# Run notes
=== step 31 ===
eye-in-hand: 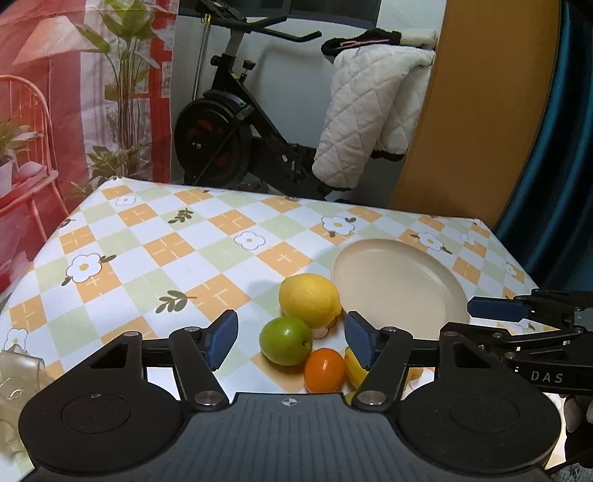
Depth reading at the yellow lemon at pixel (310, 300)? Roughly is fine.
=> Maybe 26 centimeters.
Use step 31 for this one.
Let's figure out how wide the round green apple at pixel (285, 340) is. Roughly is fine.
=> About 5 centimeters, judging by the image.
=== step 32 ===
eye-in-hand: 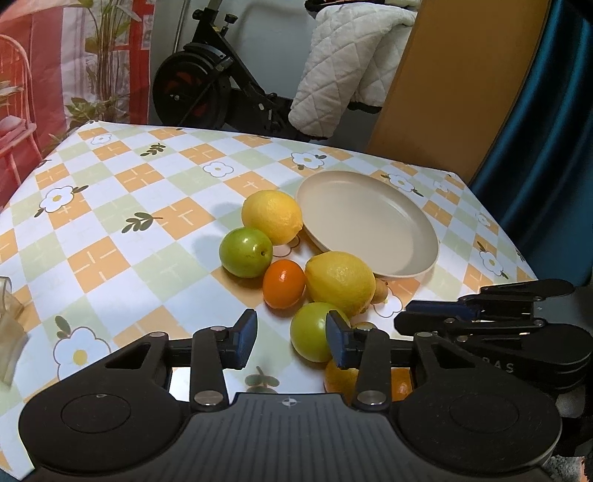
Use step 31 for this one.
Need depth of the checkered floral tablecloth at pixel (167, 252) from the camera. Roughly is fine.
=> About 34 centimeters from the camera.
